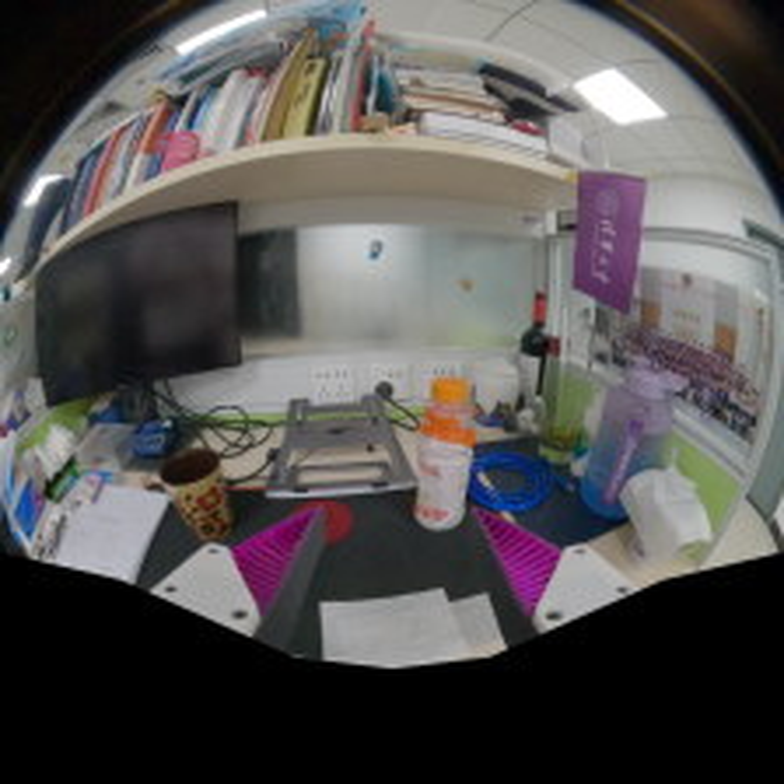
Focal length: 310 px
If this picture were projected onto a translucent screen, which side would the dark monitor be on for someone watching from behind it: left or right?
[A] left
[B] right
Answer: B
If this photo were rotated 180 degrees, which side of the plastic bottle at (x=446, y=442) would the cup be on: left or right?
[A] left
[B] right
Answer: B
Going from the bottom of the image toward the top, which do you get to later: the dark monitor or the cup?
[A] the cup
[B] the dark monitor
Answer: B
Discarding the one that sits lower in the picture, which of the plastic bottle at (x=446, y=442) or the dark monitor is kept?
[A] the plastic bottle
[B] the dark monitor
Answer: B
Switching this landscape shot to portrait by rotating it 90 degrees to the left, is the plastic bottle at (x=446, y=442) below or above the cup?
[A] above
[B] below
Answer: A
